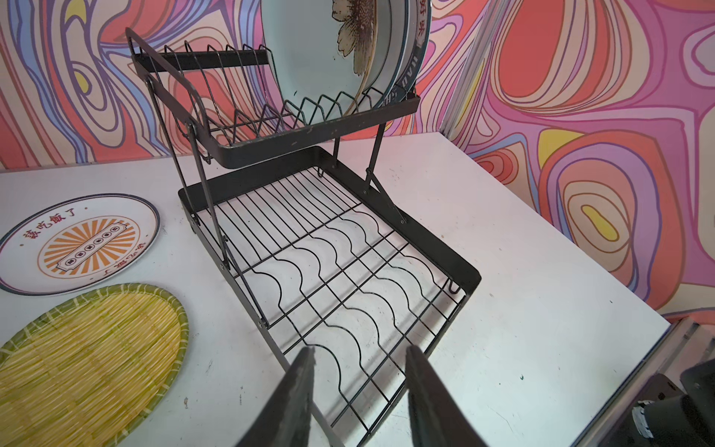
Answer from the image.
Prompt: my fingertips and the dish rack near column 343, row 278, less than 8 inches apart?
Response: no

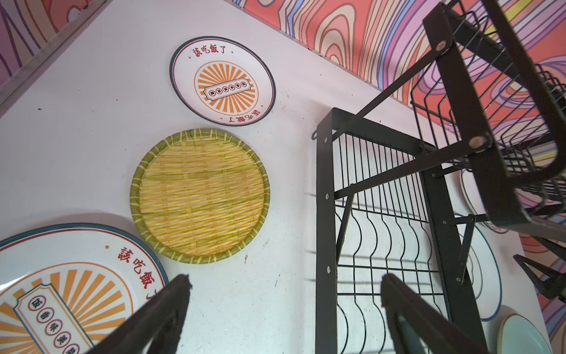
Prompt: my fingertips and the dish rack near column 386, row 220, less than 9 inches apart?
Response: no

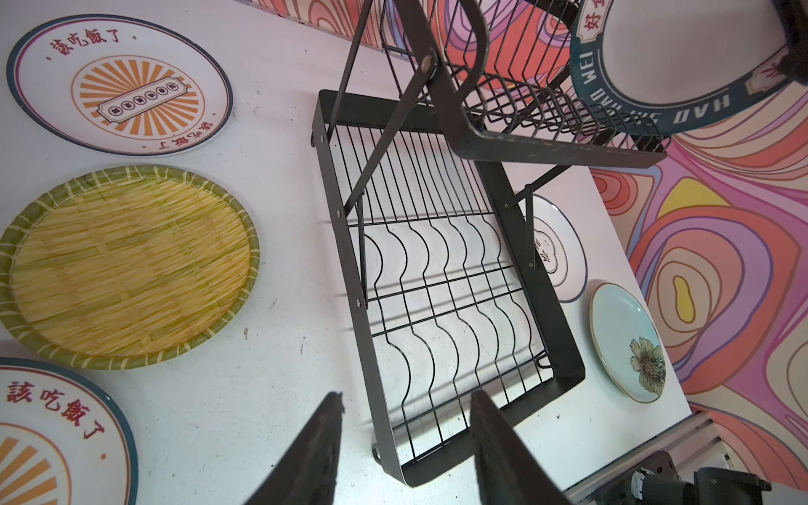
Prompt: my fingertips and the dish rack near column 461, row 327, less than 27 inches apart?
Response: yes

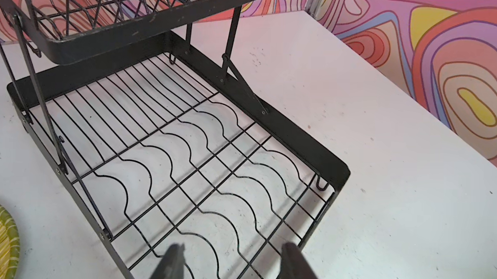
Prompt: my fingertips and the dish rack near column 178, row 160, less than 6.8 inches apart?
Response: no

